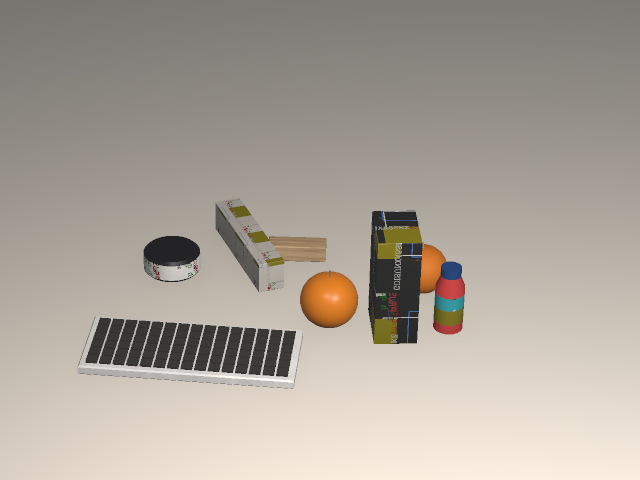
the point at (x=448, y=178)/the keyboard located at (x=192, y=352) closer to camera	the keyboard located at (x=192, y=352)
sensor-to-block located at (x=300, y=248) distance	3.05 metres
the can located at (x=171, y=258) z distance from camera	3.00 metres
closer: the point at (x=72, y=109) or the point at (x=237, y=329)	the point at (x=237, y=329)
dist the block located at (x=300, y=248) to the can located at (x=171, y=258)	0.20 metres
